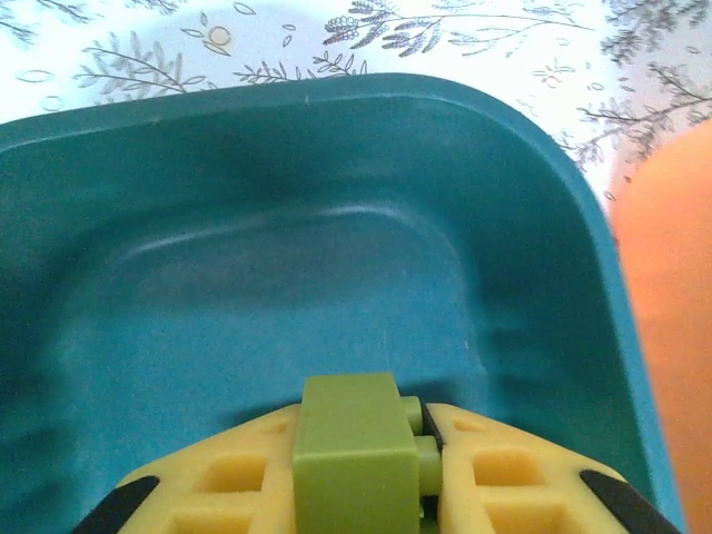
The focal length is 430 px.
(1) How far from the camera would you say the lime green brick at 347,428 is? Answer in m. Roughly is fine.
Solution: roughly 0.07 metres
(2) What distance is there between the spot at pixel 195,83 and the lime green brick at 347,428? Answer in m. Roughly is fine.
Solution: roughly 0.14 metres
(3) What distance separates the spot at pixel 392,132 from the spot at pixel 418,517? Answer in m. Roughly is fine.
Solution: roughly 0.09 metres
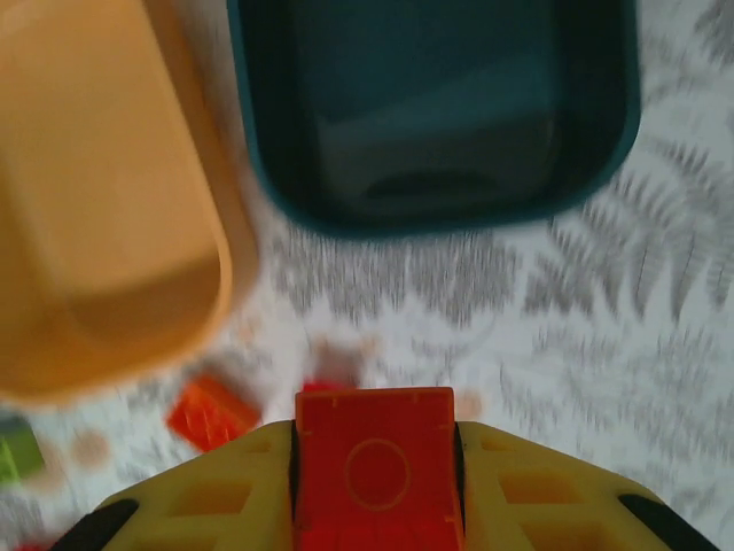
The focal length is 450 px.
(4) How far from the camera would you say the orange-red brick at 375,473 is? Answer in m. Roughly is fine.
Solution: roughly 0.08 metres
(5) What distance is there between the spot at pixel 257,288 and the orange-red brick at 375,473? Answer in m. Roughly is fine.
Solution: roughly 0.20 metres
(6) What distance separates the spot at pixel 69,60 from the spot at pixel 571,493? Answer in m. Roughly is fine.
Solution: roughly 0.34 metres
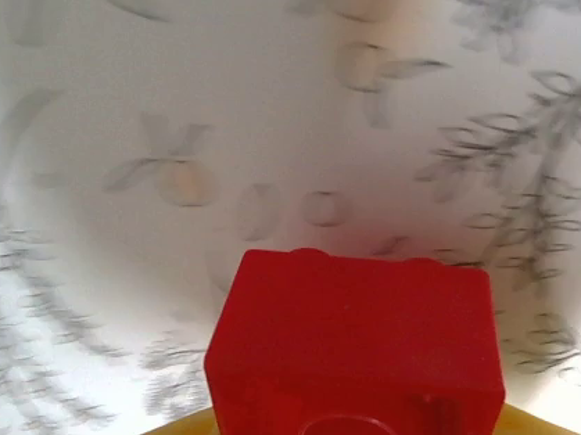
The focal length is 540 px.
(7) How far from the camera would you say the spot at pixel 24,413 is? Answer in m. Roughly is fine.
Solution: roughly 0.15 metres
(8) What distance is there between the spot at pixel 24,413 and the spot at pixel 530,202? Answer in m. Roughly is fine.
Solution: roughly 0.14 metres
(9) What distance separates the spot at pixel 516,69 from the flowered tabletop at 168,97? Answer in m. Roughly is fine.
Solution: roughly 0.05 metres
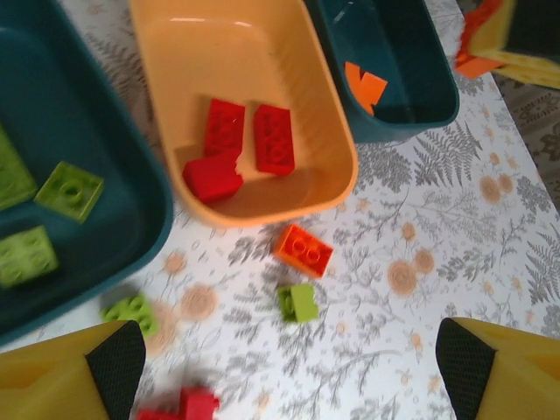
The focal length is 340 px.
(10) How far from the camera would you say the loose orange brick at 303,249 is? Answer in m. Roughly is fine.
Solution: roughly 0.31 metres
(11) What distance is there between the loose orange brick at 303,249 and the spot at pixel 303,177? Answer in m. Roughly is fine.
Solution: roughly 0.08 metres
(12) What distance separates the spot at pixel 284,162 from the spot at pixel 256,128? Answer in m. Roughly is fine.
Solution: roughly 0.04 metres
